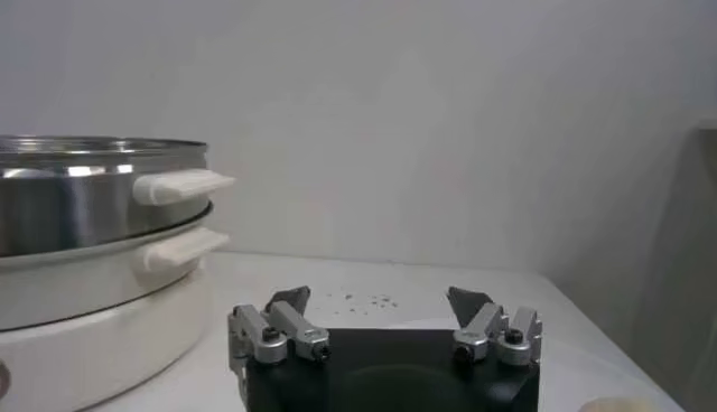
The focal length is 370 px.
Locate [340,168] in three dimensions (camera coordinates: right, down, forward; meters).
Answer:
(-0.040, -0.070, 0.654)

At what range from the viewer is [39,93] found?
2.330 feet

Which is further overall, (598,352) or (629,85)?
(629,85)

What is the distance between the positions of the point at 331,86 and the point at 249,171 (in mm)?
215

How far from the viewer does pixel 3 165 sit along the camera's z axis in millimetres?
242

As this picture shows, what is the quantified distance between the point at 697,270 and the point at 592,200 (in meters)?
0.208

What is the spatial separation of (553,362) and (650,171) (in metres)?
0.379

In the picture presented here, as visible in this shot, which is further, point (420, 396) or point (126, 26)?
point (126, 26)

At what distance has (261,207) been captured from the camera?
0.687 meters

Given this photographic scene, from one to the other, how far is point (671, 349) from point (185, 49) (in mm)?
1011

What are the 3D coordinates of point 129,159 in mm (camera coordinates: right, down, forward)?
(-186, -38, 290)

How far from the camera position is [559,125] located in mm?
584

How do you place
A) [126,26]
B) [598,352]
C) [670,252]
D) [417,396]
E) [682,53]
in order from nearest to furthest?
[417,396] → [598,352] → [682,53] → [670,252] → [126,26]

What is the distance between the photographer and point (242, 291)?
55.7cm

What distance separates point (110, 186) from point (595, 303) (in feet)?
2.378

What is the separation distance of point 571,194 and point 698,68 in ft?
0.811

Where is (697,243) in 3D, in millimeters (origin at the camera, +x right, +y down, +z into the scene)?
(545, 58, 592)

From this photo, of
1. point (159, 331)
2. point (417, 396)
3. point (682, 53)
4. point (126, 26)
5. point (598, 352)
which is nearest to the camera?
point (417, 396)

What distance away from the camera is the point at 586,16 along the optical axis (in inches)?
21.58

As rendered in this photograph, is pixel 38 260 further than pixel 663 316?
No

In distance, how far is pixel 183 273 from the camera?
14.60 inches

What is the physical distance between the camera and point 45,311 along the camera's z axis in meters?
0.273

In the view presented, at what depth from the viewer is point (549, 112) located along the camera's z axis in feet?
1.913
